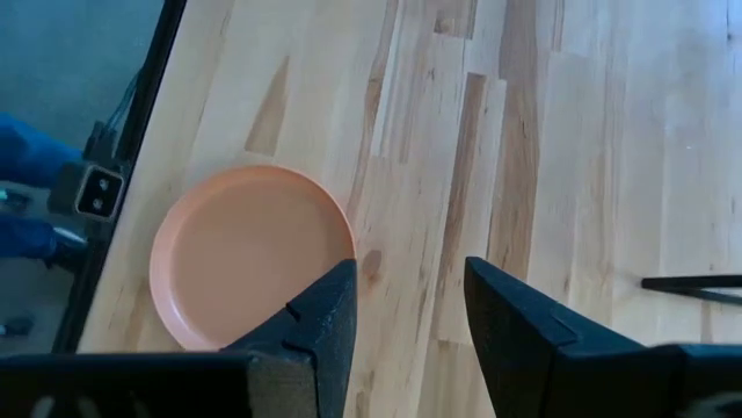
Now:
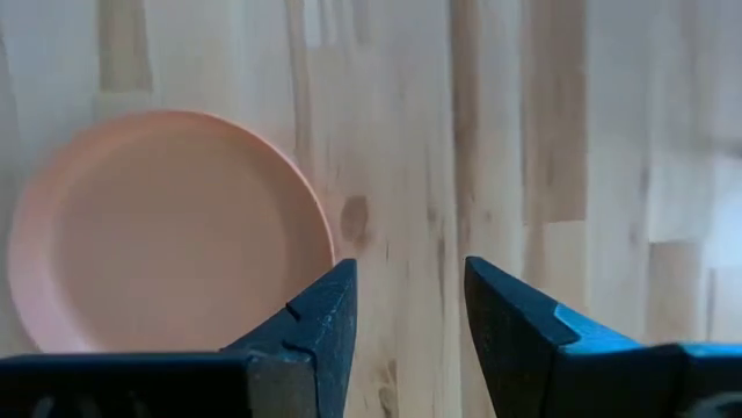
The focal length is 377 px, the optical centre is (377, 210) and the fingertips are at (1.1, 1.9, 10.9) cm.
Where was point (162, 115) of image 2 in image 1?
[276, 169]
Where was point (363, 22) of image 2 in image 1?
[405, 151]
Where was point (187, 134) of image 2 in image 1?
[286, 184]
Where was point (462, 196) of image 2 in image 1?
[443, 266]
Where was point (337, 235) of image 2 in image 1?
[358, 271]
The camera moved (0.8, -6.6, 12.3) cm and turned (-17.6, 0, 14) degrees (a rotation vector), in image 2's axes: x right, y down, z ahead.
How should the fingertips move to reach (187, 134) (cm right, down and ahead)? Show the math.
In image 1: (286, 184)
Lens distortion: small
With the camera's turn undone = (286, 184) rotated by (17.6, 0, -14) degrees = (262, 88)
Disparity in x = 262 - 187 = 75 px
Pixels from centre = 262 - 377 = -115 px
Depth = (focal length * move right - pixels from centre * move ahead) / disparity = (377 * 0.8 - (-115) * 12.3) / 75 = (301.6 - (-1414.5)) / 75 = 1716.1 / 75 = 22.9 cm
Right of the camera ~ -11.8 cm
Down from the camera ~ -4.6 cm
Offset = (right, down, depth) - fingertips = (-11.8, -4.6, 22.9) - (1.1, 1.9, 10.9) = (-12.9, -6.5, 12.0) cm
Between the fingers? no
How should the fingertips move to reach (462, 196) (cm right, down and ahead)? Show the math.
In image 1: (443, 266)
Lens distortion: small
With the camera's turn undone = (443, 266) rotated by (17.6, 0, -14) degrees = (441, 133)
Disparity in y = 133 - 196 = -63 px
Pixels from centre = 133 - 210 = -77 px
Depth = (focal length * move down - pixels from centre * move ahead) / disparity = (377 * (-6.6) - (-77) * 12.3) / (-63) = (-2488.2 - (-947.1)) / (-63) = -1541.1 / (-63) = 24.5 cm
Right of the camera = (x - centre x) * depth / focal length = (462 - 377) * 24.5 / 377 = 5.5 cm
Down from the camera = (y - centre y) * depth / focal length = (196 - 210) * 24.5 / 377 = -0.9 cm
Offset = (right, down, depth) - fingertips = (5.5, -0.9, 24.5) - (1.1, 1.9, 10.9) = (4.4, -2.8, 13.6) cm
Between the fingers? no
